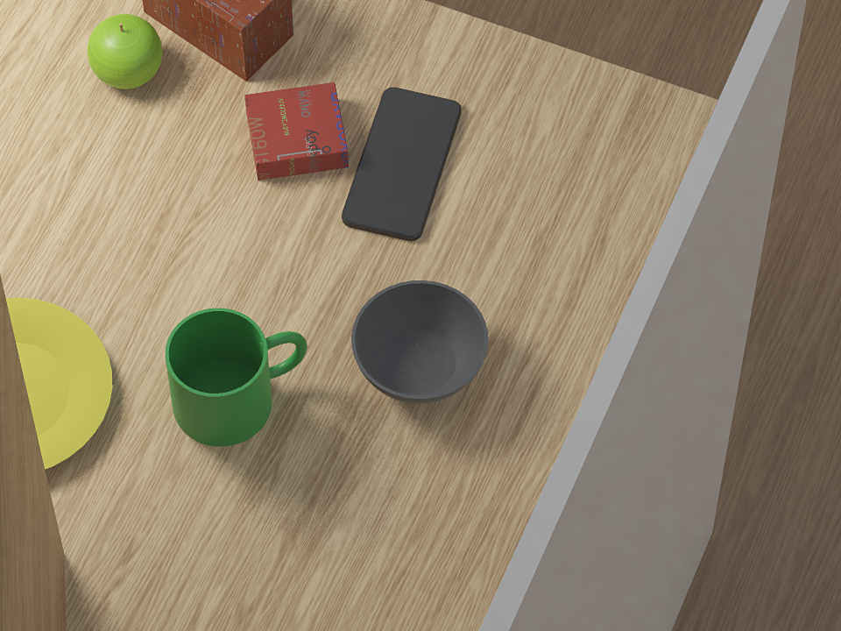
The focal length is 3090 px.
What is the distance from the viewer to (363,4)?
2.843 m

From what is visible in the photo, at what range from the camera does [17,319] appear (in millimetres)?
2659

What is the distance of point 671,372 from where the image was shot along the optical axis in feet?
8.649

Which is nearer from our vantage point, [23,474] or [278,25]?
[23,474]

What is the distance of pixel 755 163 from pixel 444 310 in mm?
303

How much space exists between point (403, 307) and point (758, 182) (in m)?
0.352

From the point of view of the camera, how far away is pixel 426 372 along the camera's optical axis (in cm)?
264.0

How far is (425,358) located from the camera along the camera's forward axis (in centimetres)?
264.8

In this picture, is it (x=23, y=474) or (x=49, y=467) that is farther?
(x=49, y=467)

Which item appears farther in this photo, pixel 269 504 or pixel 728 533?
pixel 728 533

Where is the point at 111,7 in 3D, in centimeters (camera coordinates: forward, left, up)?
(284.2, 28.4, 28.3)

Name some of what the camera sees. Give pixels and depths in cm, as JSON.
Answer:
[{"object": "phone", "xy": [401, 164], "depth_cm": 274.4}, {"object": "mug", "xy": [224, 374], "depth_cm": 264.0}]

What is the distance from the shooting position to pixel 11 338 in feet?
7.311

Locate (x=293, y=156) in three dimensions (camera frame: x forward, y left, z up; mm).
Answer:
(2726, 112, 140)

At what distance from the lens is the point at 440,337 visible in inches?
104.62

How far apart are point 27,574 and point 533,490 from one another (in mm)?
529

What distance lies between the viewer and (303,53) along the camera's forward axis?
281.6 centimetres

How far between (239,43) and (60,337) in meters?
0.317
